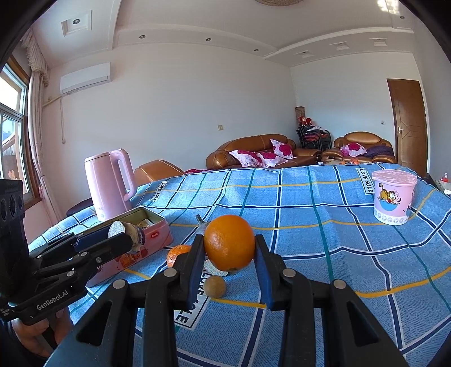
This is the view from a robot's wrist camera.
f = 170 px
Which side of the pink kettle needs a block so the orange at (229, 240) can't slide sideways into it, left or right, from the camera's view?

right

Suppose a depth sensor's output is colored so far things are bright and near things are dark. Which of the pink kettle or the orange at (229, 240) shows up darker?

the orange

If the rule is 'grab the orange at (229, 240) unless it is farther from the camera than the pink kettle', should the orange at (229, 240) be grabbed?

yes

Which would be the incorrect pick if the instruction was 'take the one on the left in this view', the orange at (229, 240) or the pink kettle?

the orange

